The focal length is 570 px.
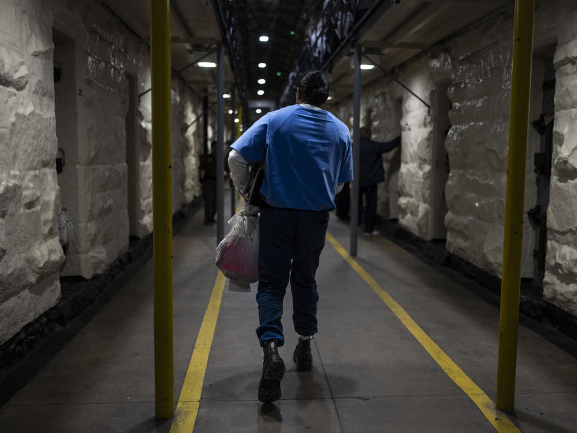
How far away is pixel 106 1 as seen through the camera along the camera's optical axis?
6.17m

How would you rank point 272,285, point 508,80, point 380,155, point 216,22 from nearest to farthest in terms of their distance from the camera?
point 272,285 < point 508,80 < point 216,22 < point 380,155

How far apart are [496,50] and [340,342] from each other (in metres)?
3.66

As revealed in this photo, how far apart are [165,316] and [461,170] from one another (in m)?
5.17

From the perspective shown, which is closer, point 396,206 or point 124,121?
point 124,121

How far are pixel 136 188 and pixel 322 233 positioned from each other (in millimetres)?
4972

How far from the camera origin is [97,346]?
14.2 ft

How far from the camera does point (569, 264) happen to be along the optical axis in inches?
176

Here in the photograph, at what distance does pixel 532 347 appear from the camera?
4324 mm

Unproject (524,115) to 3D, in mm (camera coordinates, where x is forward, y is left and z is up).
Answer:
(2997, -1263, 541)

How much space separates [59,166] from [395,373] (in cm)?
364

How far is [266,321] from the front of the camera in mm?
3457

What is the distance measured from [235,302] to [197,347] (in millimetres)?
1304

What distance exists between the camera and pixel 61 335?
453 cm

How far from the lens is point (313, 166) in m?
3.51

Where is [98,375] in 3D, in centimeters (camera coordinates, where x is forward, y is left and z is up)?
(375, 125, -104)

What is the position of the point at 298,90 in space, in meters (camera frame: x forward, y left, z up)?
(3.74, -0.07, 0.83)

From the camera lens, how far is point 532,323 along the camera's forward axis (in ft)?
16.1

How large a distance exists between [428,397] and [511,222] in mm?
1168

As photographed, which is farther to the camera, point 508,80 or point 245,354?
point 508,80

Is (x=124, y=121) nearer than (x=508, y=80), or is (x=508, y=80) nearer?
(x=508, y=80)

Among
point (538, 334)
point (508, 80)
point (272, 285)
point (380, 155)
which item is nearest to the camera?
point (272, 285)

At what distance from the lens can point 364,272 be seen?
23.1 feet
